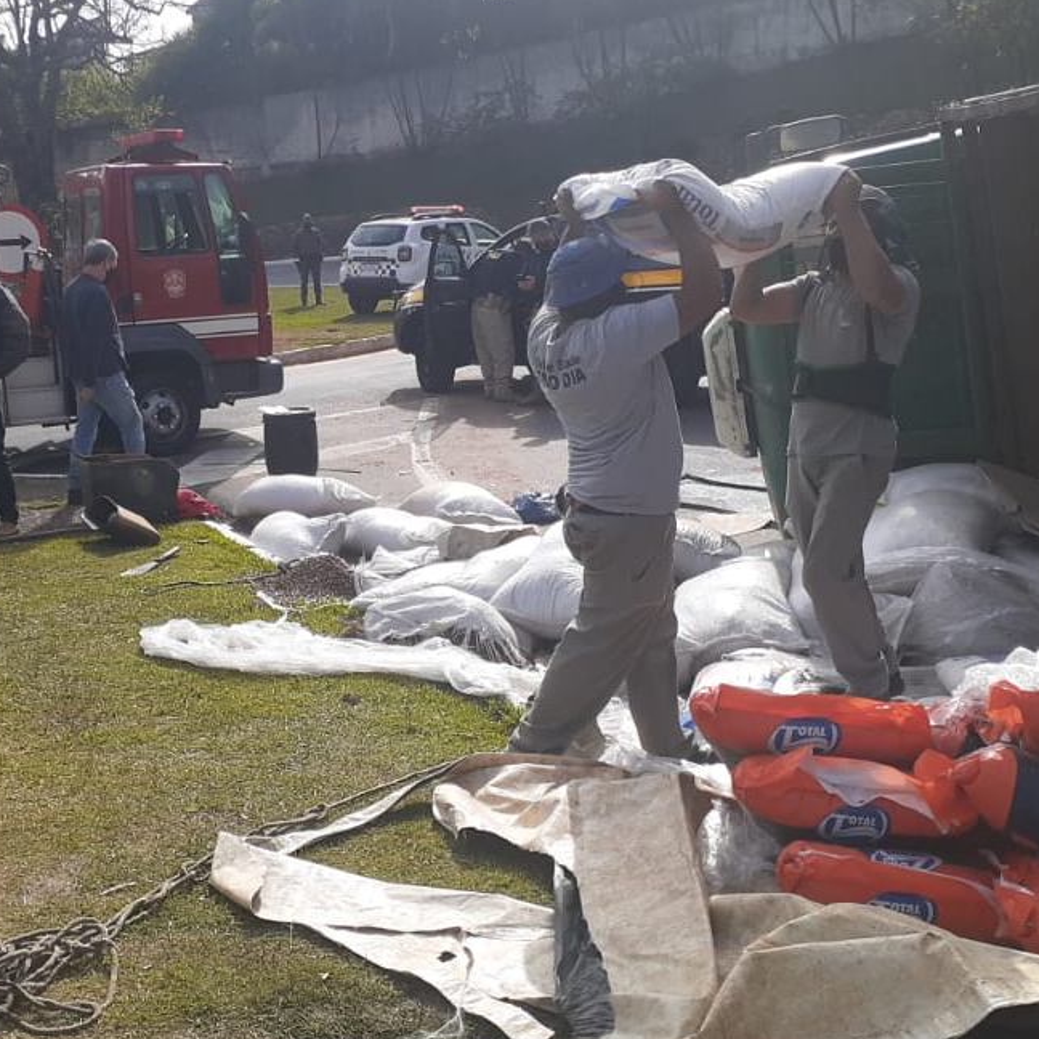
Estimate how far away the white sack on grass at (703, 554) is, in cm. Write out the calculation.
Endpoints: (673, 550), (742, 550)
True size ≈ 31.2 cm
Apparent size = 742 - 673 = 69 px
Focal length ≈ 1700 px
Depth = focal length · true size / apparent size = 1700 · 31.2 / 69 = 768.7 cm
